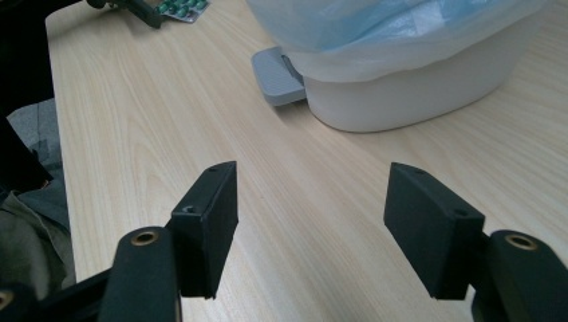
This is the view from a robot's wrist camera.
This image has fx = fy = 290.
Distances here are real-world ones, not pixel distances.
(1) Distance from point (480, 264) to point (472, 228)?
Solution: 9 mm
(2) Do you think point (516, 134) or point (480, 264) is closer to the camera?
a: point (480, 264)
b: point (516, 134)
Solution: a
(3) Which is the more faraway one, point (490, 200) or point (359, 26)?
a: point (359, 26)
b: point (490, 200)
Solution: b
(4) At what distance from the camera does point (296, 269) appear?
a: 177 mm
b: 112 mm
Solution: a
